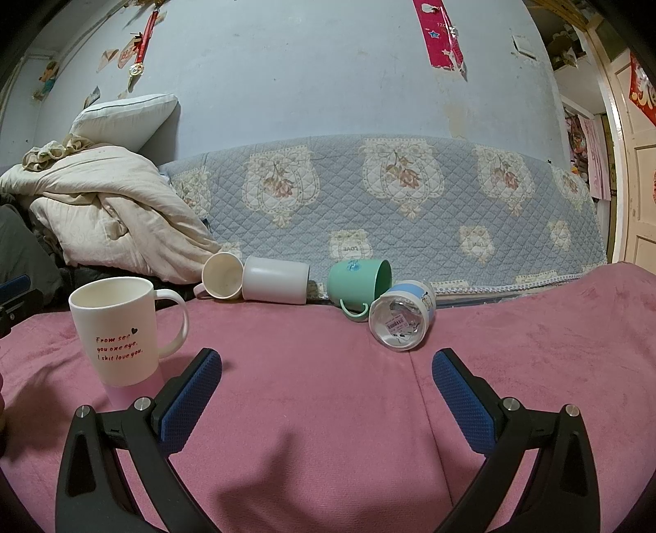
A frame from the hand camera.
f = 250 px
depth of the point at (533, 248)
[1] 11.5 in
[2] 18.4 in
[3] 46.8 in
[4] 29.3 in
2

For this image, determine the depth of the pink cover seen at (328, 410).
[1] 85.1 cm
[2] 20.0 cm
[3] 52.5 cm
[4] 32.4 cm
2

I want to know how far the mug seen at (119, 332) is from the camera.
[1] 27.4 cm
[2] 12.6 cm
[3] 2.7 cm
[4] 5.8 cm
2

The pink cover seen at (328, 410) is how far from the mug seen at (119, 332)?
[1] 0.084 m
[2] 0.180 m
2

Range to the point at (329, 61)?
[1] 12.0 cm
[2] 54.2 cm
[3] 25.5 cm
2

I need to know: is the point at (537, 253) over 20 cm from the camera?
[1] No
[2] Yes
2

